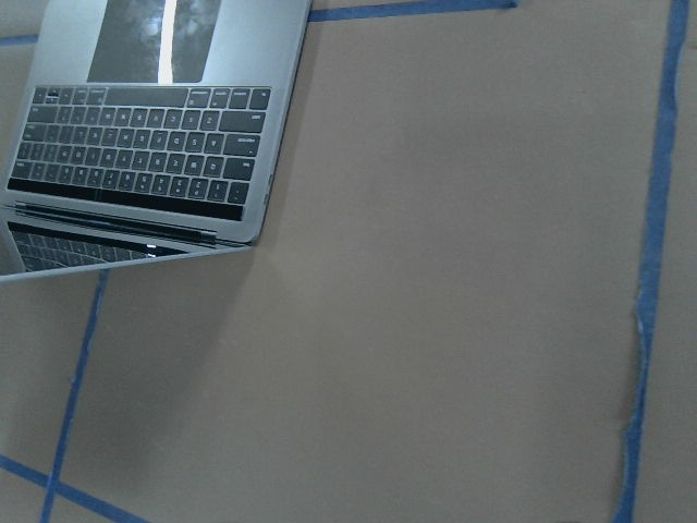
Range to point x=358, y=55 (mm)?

~369 millimeters

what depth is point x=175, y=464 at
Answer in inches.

~14.3 inches

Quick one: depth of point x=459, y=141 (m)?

~0.325 meters

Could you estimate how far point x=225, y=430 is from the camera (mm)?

~351 millimeters

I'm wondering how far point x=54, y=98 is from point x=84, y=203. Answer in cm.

~13.8 centimeters

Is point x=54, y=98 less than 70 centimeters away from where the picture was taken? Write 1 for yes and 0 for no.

1

